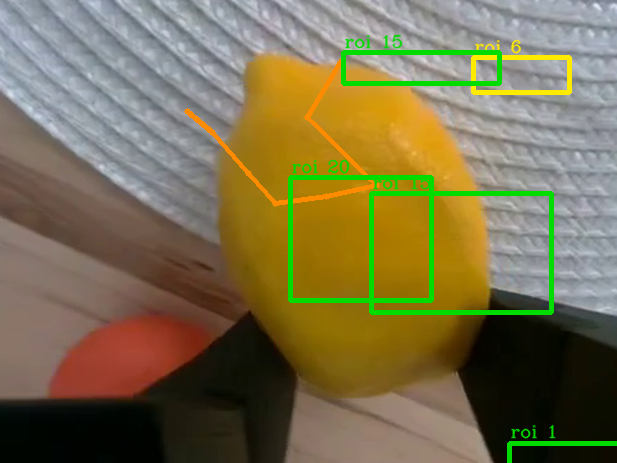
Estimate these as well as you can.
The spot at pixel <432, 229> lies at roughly 7.8 centimetres from the camera.
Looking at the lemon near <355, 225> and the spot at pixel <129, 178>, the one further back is the spot at pixel <129, 178>.
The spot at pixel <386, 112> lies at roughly 7.5 centimetres from the camera.
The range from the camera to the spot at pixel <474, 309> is 8.4 centimetres.
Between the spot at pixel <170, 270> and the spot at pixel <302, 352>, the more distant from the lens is the spot at pixel <170, 270>.
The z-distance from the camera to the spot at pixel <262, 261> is 8.1 centimetres.
